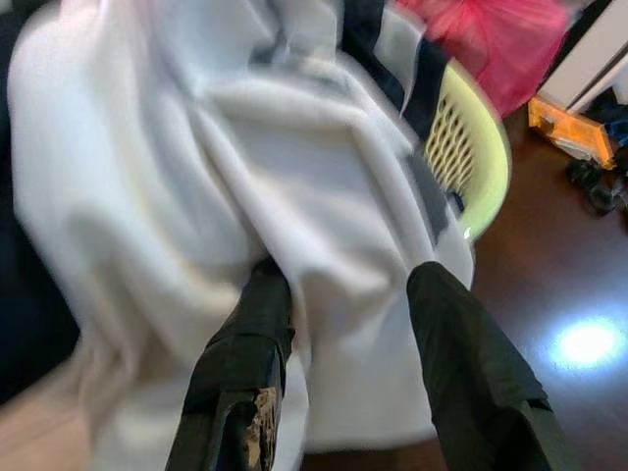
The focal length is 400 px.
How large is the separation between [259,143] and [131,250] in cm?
4.1

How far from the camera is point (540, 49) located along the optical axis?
375mm

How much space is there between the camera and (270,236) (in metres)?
0.095

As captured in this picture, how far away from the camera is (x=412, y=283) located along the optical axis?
0.315ft

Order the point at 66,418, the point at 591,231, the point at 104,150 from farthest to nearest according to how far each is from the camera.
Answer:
the point at 591,231
the point at 66,418
the point at 104,150

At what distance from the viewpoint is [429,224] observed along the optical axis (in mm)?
120

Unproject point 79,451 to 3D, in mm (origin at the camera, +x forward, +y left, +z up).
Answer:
(120, 70, -67)

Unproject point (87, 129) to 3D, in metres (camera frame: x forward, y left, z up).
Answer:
(0.087, 0.049, 0.022)

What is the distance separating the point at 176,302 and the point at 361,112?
0.066 metres

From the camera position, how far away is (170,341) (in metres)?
0.101

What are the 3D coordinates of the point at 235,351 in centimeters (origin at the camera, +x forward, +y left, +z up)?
(6.9, 1.3, -2.1)

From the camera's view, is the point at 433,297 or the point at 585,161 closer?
the point at 433,297

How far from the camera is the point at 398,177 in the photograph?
0.355 feet

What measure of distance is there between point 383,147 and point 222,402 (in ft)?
0.243

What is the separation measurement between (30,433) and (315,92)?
13.7cm

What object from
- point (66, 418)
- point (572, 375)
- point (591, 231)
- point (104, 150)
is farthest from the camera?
point (591, 231)

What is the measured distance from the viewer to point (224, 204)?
0.097 metres

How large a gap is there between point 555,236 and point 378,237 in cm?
27.8

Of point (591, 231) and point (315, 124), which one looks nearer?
point (315, 124)

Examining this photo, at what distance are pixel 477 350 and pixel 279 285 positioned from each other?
0.145ft

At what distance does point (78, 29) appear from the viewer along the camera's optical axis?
9.4 cm

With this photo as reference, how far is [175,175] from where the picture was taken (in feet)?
0.309
